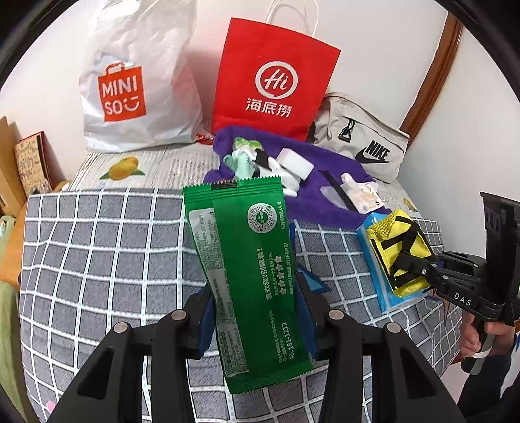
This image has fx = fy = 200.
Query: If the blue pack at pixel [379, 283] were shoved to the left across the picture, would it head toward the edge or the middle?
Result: The middle.
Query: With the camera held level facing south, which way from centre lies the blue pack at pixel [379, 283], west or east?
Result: West.
